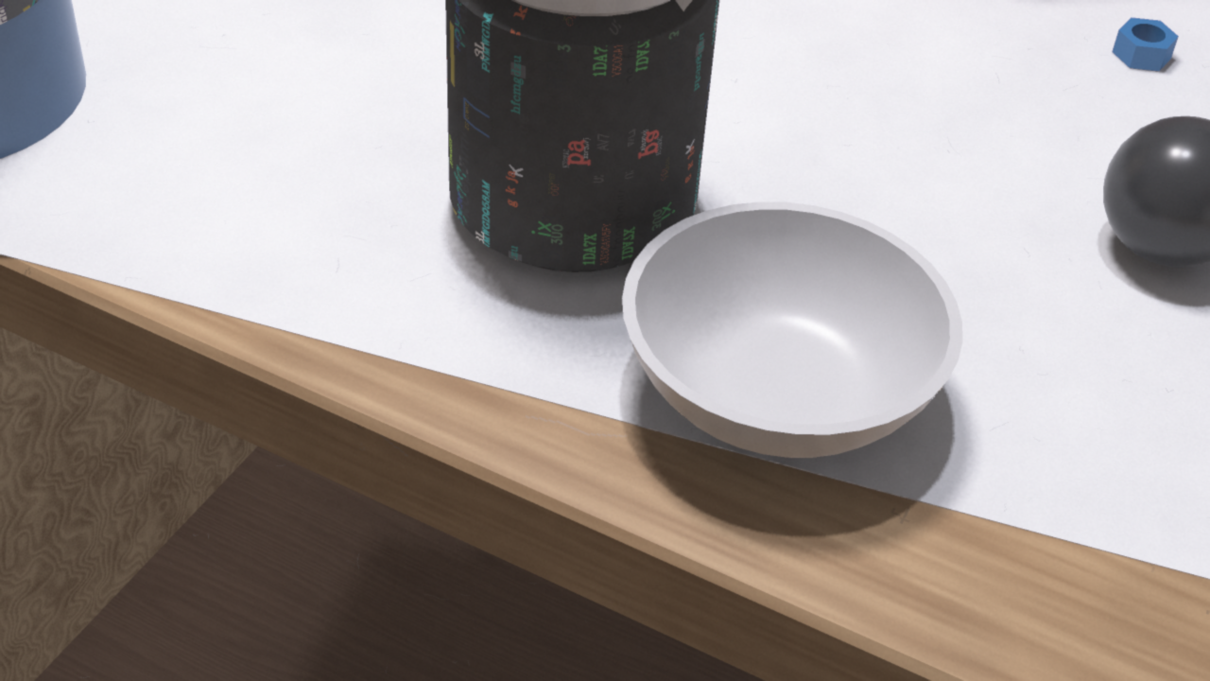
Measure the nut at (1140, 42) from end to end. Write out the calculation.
True size ≈ 1.7 cm
Opposite edges: (1117, 35), (1172, 53)
Apparent size = √((1172 − 1117)² + (53 − 35)²) = 58 px
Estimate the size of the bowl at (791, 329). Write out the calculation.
True size ≈ 7.8 cm
Opposite edges: (624, 288), (952, 370)
Apparent size = √((952 − 624)² + (370 − 288)²) = 338 px
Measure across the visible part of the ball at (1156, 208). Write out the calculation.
True size ≈ 3.7 cm
Opposite edges: (1156, 121), (1156, 263)
Apparent size = 263 − 121 = 142 px
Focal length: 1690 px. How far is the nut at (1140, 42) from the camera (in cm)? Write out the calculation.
Depth = focal length × true size / apparent size = 1690 × 1.7 / 58 = 49.5 cm
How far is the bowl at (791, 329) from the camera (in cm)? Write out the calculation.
Depth = focal length × true size / apparent size = 1690 × 7.8 / 338 = 39.0 cm
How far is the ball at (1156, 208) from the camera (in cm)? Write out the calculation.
Depth = focal length × true size / apparent size = 1690 × 3.7 / 142 = 44.0 cm
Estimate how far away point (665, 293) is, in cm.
41.3
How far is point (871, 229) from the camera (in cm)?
41.8
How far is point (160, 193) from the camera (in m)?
0.457
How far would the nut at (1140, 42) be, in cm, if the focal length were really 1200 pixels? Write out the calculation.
Depth = focal length × true size / apparent size = 1200 × 1.7 / 58 = 35.2 cm
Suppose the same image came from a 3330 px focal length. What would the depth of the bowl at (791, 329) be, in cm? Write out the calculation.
Depth = focal length × true size / apparent size = 3330 × 7.8 / 338 = 76.8 cm
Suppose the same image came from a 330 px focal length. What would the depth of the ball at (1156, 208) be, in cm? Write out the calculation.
Depth = focal length × true size / apparent size = 330 × 3.7 / 142 = 8.6 cm
